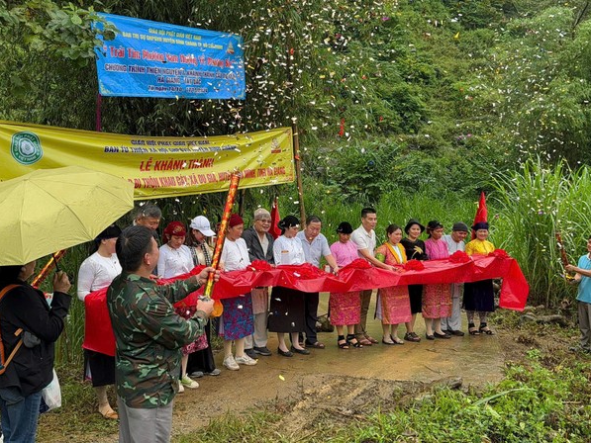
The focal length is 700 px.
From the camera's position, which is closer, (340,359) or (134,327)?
(134,327)

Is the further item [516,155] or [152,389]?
[516,155]

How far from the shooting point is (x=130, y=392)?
3.72 m

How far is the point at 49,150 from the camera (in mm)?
6425

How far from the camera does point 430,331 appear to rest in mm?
8139

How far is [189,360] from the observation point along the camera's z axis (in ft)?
22.0

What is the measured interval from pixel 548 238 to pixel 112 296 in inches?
278

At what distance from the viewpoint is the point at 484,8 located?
80.2 ft

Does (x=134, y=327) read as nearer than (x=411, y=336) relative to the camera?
Yes

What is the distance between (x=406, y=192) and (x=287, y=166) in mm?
7993

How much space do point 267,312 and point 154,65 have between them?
9.24 feet

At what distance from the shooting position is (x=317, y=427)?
5456mm

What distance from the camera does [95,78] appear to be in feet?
25.1

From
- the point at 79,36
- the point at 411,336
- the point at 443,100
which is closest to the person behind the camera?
the point at 79,36

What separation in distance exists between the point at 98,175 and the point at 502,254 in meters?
5.31

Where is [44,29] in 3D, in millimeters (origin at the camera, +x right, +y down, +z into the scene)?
(-2070, -1585, 5795)

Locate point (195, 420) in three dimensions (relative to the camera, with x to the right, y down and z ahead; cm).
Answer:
(-80, 160, 565)

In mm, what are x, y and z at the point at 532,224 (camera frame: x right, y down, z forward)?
(3209, 47, 9503)

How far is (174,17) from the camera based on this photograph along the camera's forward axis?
803cm

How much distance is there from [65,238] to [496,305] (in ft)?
24.8

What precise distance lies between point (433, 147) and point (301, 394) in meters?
13.8

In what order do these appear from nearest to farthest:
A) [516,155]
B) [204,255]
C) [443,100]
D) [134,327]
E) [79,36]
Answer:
1. [134,327]
2. [79,36]
3. [204,255]
4. [516,155]
5. [443,100]

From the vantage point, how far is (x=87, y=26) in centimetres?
578
